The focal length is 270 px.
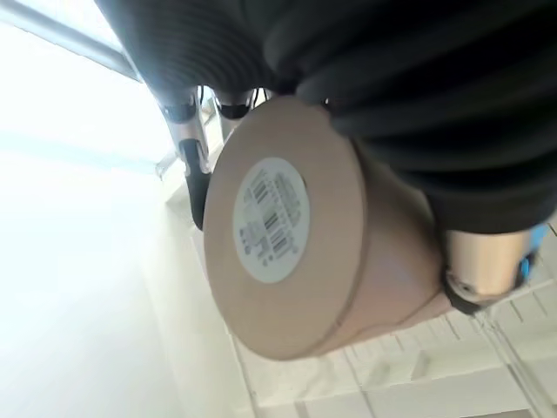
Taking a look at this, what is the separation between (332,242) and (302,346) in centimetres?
3.0

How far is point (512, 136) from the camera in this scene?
1.77 inches

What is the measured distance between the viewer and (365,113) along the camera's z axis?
0.05 metres

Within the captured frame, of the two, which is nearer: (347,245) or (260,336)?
(347,245)

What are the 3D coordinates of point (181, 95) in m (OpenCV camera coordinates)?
(-0.039, -0.050, 0.104)

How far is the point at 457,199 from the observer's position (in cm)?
6.3

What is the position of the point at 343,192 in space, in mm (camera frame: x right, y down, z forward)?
(16, -8, 69)

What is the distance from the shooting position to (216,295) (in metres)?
0.11

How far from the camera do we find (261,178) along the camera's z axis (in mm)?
90

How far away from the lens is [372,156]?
0.199ft

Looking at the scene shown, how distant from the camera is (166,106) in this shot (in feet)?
0.37

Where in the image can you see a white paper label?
[271,219]

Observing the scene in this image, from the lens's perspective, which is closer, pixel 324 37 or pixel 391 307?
pixel 324 37

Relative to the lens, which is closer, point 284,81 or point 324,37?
point 324,37

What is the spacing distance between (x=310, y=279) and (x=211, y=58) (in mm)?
69

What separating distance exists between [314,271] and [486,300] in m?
0.06

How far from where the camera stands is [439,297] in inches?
3.47

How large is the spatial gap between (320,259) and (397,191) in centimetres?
2.8
